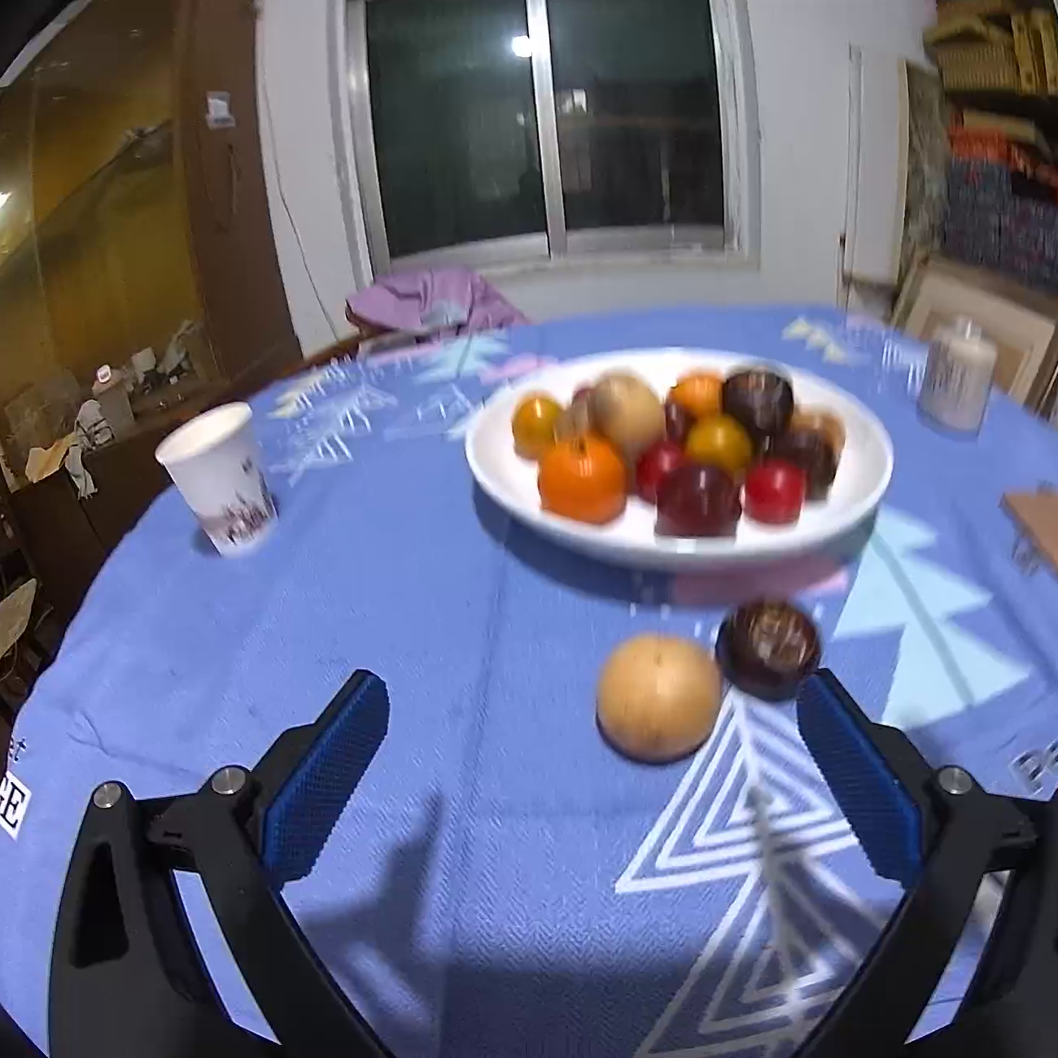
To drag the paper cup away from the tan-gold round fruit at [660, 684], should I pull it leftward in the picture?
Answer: yes
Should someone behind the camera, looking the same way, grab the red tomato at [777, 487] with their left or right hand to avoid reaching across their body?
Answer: right
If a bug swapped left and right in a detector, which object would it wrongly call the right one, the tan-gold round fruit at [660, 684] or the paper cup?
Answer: the paper cup
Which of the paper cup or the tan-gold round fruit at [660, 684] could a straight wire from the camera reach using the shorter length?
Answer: the tan-gold round fruit
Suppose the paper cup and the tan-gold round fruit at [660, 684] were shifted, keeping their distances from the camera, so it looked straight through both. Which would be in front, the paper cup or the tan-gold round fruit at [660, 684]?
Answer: the tan-gold round fruit
